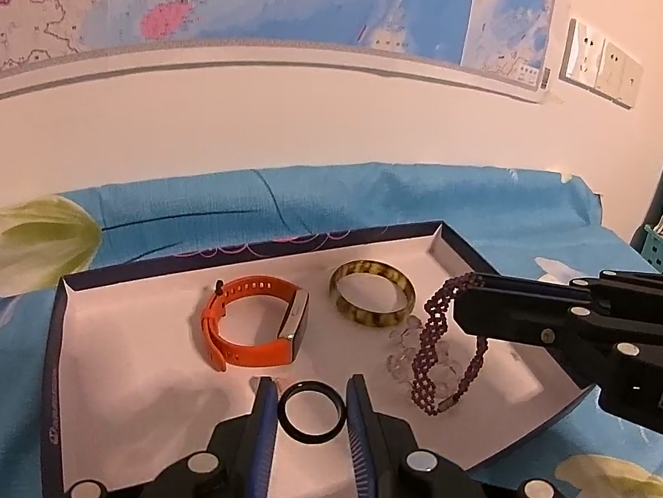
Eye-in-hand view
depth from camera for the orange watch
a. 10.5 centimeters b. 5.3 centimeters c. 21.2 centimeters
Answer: c
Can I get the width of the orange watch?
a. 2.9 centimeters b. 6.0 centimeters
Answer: b
